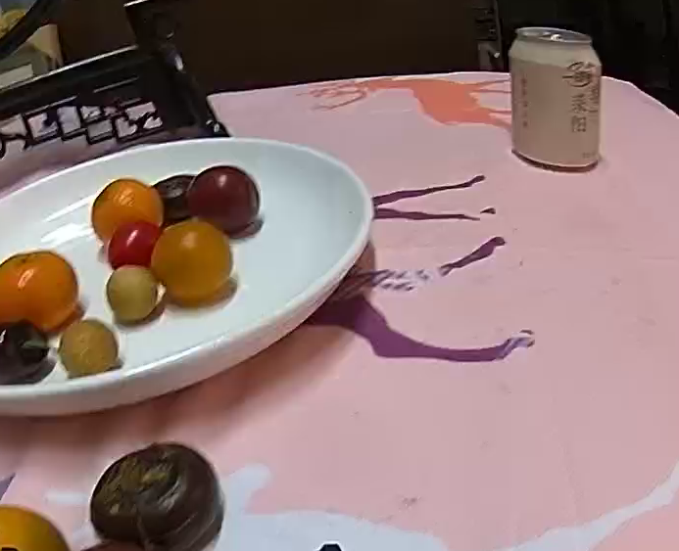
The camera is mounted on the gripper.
Q: Point (x=257, y=110) or point (x=547, y=164), which one's closer?
1) point (x=257, y=110)
2) point (x=547, y=164)
A: 2) point (x=547, y=164)
Q: How far away does point (x=532, y=426) sit from the point where this was shot?
1) 20.2 cm
2) 10.5 cm
A: 1) 20.2 cm
Q: Given point (x=106, y=440) and point (x=474, y=264), return the one farther from the camera.
1) point (x=474, y=264)
2) point (x=106, y=440)
A: 1) point (x=474, y=264)
Q: How far away from the viewer does point (x=228, y=418) sit?
1) 41.0 cm
2) 21.6 cm
A: 2) 21.6 cm
